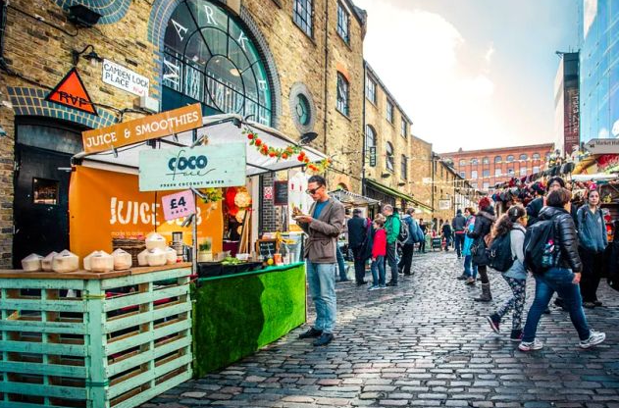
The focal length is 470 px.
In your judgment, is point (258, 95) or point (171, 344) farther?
point (258, 95)

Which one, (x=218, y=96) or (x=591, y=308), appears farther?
(x=218, y=96)

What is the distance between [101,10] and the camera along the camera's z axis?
742 centimetres

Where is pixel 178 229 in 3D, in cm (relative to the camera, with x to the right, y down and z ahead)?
(-207, 41, 740)

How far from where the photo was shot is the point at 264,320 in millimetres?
5221

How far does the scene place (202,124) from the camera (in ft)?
14.4

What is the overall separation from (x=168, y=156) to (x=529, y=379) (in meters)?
3.70

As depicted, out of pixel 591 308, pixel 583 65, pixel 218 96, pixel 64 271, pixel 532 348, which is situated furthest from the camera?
pixel 583 65

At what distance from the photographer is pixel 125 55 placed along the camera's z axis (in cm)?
786

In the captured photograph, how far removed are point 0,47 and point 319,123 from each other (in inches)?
431

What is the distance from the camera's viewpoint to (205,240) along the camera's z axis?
587cm

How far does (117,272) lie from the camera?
3.39m

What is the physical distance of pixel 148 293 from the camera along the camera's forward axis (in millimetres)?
3673

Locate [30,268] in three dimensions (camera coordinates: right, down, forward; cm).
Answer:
(-217, 50, 366)

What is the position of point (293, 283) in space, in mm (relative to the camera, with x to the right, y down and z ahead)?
(-206, 1043, 6176)

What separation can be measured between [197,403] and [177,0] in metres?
8.18

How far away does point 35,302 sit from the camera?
11.1 feet

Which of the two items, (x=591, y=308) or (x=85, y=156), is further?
(x=591, y=308)

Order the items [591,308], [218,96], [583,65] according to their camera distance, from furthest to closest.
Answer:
[583,65]
[218,96]
[591,308]

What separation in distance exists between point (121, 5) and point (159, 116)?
4484 millimetres

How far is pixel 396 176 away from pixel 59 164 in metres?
22.9

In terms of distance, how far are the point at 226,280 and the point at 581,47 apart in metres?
28.0

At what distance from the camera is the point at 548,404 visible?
3.41 m
